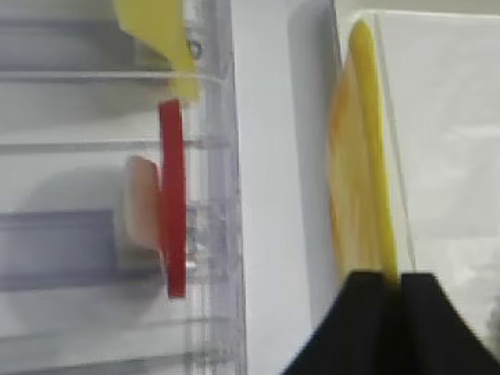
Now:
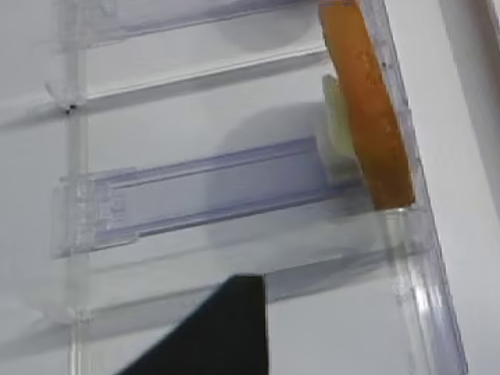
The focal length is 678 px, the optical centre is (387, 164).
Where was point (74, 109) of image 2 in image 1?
out of view
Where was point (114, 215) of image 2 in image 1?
out of view
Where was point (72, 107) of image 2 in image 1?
out of view
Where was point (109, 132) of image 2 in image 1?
out of view
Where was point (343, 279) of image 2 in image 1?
out of view
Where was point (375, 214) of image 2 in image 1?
out of view
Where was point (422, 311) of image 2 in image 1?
out of view
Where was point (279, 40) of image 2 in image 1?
[97, 336]
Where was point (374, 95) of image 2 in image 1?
out of view
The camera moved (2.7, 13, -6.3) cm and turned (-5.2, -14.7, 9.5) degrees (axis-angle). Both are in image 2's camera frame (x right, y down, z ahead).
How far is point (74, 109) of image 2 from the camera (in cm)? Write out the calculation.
Match in image 1: out of view, so can't triangulate
Depth by eye ≈ 37.6 cm
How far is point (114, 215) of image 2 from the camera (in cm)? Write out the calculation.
Match in image 1: out of view, so can't triangulate
Depth by eye ≈ 35.1 cm
